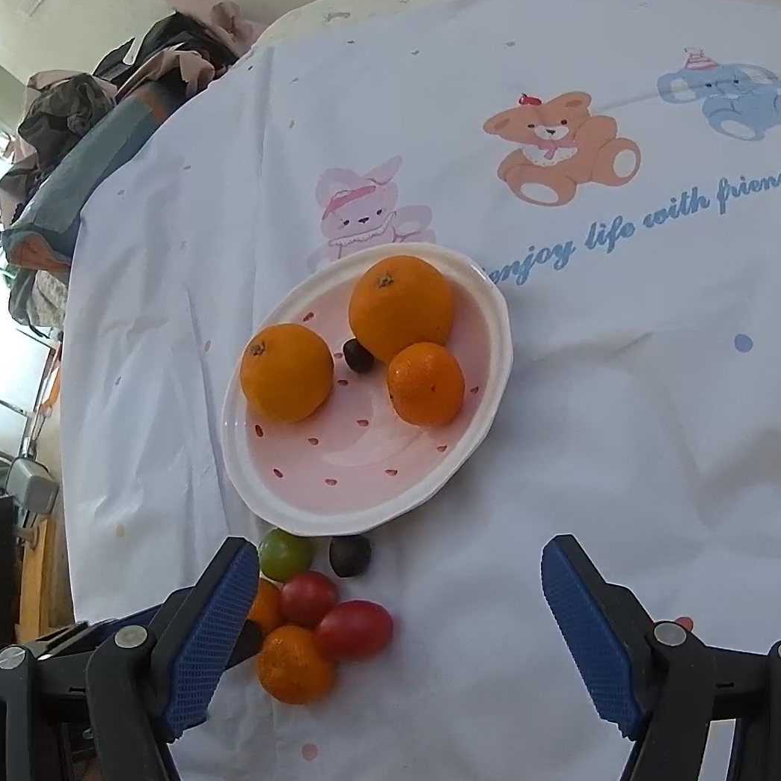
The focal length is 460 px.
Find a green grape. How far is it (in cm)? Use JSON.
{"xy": [283, 553], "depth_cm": 24.4}
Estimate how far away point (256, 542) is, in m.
0.27
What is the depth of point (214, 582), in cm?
9.4
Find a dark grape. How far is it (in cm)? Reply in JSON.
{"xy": [357, 357], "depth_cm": 28.6}
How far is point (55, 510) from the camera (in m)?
1.45
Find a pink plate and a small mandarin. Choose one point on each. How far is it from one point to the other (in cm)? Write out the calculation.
Pink plate: at (366, 479), depth ~ 26.2 cm
Small mandarin: at (426, 383), depth ~ 23.0 cm
Difference across the image ~ 6.1 cm
Depth difference = 26.2 - 23.0 = 3.2 cm
Total distance = sqrt(difference across the image**2 + depth difference**2) = sqrt(6.1**2 + 3.2**2) = 6.9 cm
